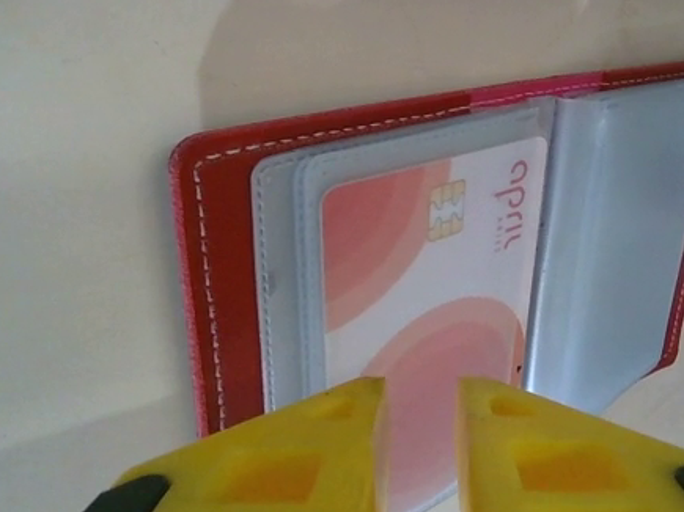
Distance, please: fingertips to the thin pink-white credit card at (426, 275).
0.029 m
